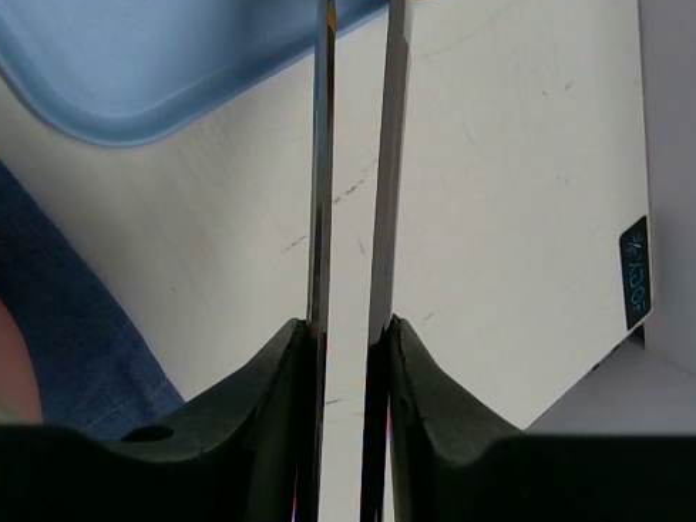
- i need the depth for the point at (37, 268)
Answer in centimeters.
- 21.8 centimeters.
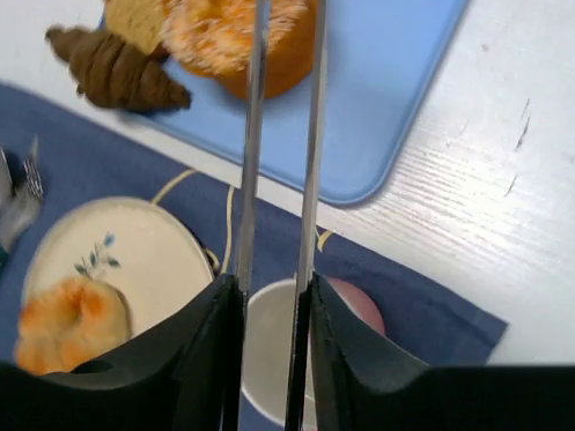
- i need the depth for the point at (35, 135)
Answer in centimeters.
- 45.7 centimeters.
